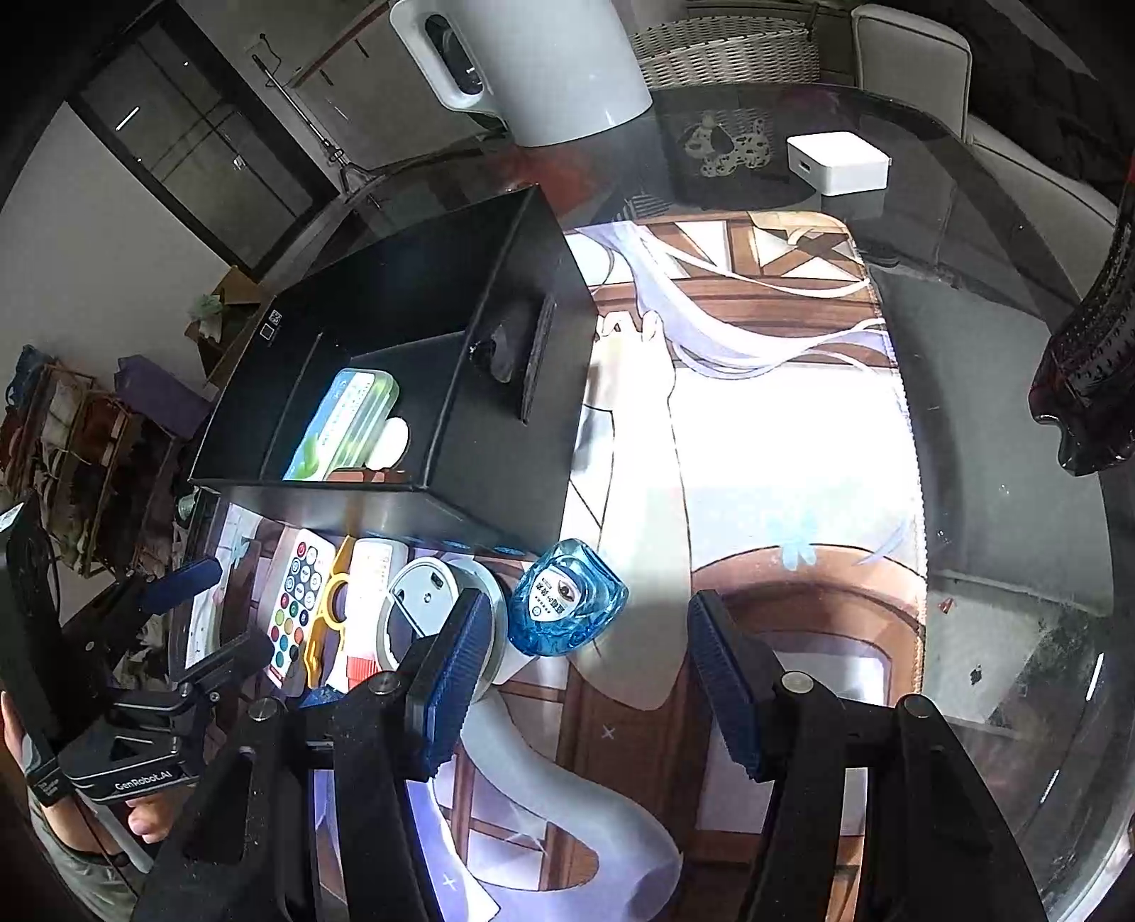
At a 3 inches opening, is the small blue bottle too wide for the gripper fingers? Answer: no
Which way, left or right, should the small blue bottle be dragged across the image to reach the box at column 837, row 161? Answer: right
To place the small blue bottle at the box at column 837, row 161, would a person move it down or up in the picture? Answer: up
